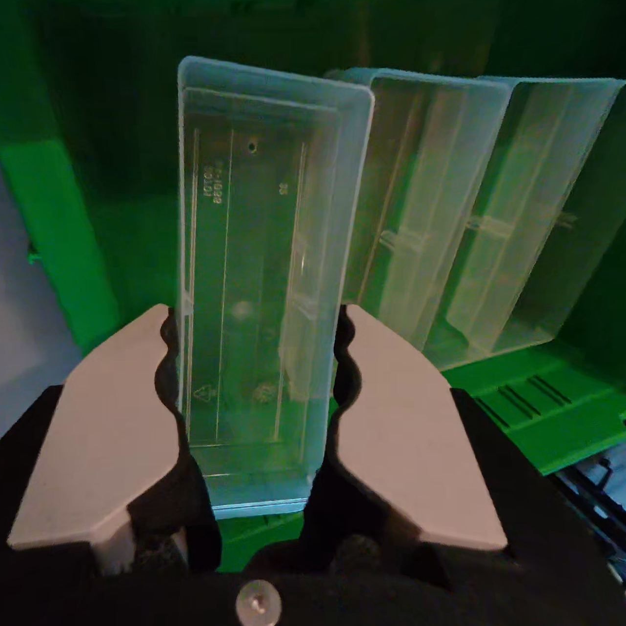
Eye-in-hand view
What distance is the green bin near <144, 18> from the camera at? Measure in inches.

4.8

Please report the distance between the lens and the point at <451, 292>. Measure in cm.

26.2

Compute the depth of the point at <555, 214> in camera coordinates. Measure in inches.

8.1

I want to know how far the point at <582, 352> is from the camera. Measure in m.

0.284

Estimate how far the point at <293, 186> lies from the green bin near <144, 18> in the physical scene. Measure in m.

0.070

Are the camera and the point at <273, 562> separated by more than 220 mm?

No.

